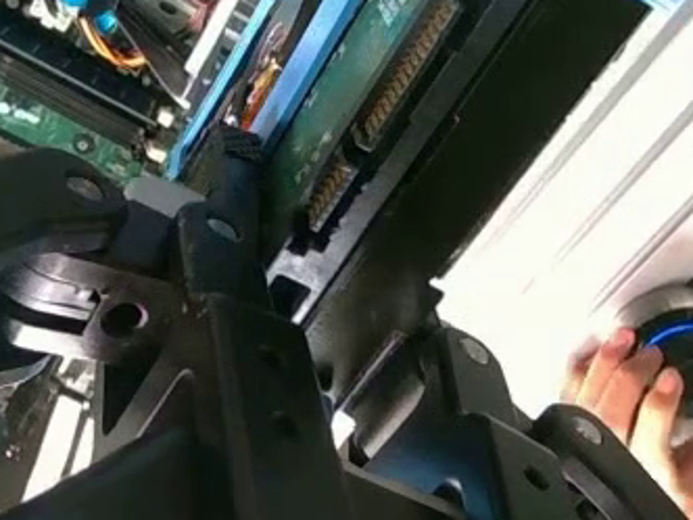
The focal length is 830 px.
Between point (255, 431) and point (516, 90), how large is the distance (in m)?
0.067

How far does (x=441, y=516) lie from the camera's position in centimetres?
9.0

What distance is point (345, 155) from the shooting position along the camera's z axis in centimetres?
12.6

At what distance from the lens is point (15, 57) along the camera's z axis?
1.277 feet

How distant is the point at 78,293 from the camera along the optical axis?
0.350 feet

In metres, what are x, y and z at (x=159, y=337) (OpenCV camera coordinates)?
(-0.026, 0.011, 0.112)

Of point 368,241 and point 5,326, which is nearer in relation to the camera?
point 5,326

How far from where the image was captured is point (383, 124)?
12.3 centimetres

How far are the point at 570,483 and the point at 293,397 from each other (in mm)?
48

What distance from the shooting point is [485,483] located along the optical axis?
0.310ft

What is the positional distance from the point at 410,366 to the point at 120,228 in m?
0.050

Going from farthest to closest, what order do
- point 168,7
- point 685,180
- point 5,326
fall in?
point 685,180, point 168,7, point 5,326

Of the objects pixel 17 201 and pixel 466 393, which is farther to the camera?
pixel 466 393

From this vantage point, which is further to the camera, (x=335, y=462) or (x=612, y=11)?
(x=612, y=11)

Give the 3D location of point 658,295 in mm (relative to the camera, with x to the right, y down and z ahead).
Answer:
(183, 21, 513)

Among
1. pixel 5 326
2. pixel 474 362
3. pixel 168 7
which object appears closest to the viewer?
pixel 5 326

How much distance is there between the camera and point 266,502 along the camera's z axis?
0.231 ft

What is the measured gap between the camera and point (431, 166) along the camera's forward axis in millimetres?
125

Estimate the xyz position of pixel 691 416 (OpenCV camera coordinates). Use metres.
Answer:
(0.194, 0.089, 0.494)

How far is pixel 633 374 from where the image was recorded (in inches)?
19.43

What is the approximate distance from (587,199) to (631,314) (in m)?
0.083

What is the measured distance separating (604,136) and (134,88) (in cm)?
25.0

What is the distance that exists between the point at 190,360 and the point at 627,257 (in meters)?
0.451
